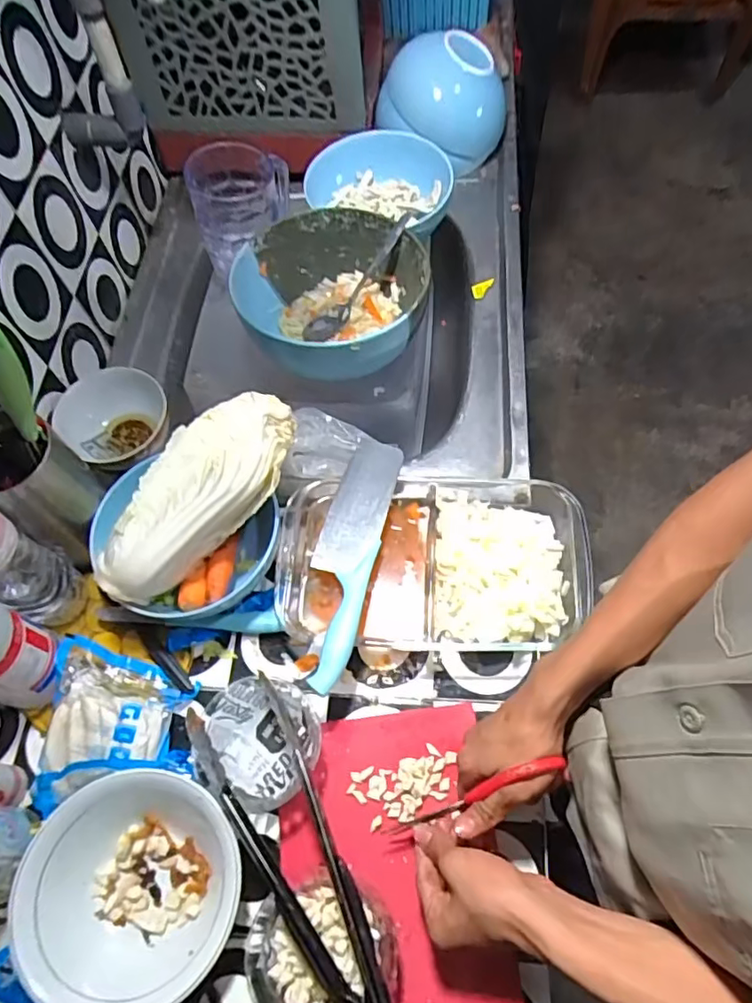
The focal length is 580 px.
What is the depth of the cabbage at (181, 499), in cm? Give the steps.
Edge pixels: (99, 585), (283, 402)
Real size ≈ 22.5 cm
Size in pixels = √((283 - 99)² + (585 - 402)²) = 260 px
Distance = focal length · real size / size in pixels = 580 · 22.5 / 260 = 50.2 cm
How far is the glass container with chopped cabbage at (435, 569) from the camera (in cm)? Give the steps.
Edge pixels: (276, 565), (592, 565)
Real size ≈ 30.6 cm
Size in pixels = 592 - 276 = 316 px
Distance = focal length · real size / size in pixels = 580 · 30.6 / 316 = 56.2 cm
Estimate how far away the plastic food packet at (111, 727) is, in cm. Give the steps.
Edge pixels: (64, 638), (64, 800)
Real size ≈ 14.2 cm
Size in pixels = 800 - 638 = 162 px
Distance = focal length · real size / size in pixels = 580 · 14.2 / 162 = 50.8 cm
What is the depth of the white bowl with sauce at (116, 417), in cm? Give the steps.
Edge pixels: (51, 420), (167, 419)
Real size ≈ 12.1 cm
Size in pixels = √((167 - 51)² + (420 - 419)²) = 116 px
Distance = focal length · real size / size in pixels = 580 · 12.1 / 116 = 60.5 cm
